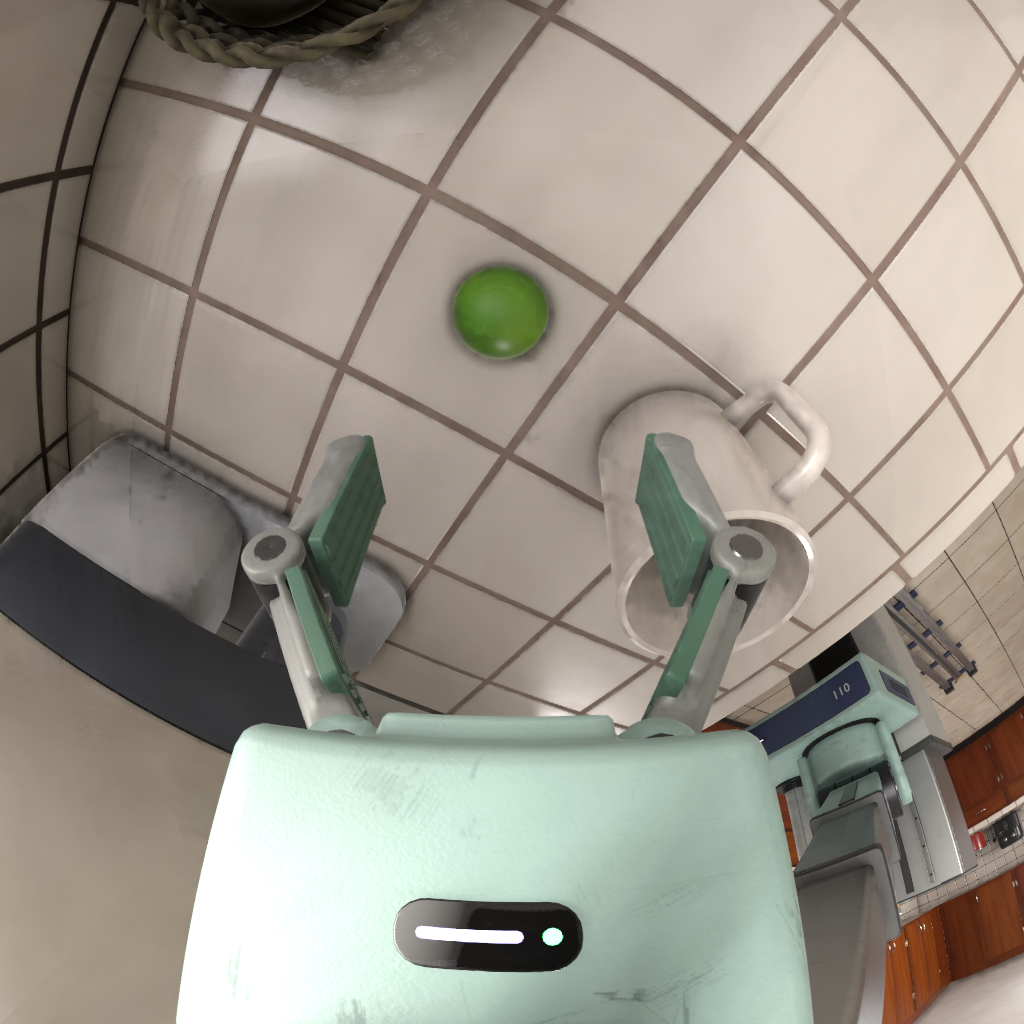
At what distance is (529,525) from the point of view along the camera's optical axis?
32.7 cm

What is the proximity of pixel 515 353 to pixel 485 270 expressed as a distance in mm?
46

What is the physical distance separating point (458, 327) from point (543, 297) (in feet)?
0.150

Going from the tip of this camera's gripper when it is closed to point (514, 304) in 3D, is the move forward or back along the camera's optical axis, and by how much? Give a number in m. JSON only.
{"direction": "forward", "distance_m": 0.082}

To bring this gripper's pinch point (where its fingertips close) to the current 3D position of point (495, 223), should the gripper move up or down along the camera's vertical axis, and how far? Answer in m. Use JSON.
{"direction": "up", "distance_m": 0.135}

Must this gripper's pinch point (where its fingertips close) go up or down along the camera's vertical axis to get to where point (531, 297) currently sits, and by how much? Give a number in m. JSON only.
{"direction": "up", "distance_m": 0.096}

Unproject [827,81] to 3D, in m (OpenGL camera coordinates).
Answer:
(0.162, 0.221, -0.141)

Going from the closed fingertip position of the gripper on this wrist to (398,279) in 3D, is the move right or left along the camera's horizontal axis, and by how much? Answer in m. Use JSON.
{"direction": "left", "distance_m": 0.059}

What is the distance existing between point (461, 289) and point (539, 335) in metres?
0.046

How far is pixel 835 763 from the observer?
2.012ft

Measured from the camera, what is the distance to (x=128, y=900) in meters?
0.118

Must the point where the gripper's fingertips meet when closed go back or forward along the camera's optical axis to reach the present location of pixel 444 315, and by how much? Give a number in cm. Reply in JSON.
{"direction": "forward", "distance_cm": 10.7}

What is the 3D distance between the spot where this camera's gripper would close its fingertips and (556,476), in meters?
0.170

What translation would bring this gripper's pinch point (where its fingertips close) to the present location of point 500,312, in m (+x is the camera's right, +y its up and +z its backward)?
(-0.005, 0.086, -0.082)

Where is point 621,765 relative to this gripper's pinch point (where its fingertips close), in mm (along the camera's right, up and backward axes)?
(14, -38, 85)

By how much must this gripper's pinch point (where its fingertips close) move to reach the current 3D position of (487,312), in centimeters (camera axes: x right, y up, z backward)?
(-1.1, 8.6, -8.3)

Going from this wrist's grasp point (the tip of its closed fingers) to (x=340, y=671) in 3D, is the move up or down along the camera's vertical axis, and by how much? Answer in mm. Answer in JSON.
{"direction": "down", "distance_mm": 36}

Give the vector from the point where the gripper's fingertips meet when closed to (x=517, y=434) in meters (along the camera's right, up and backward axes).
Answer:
(0.004, 0.037, -0.151)

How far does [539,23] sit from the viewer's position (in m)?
0.146

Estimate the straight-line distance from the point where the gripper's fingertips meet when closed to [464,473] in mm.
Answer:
172
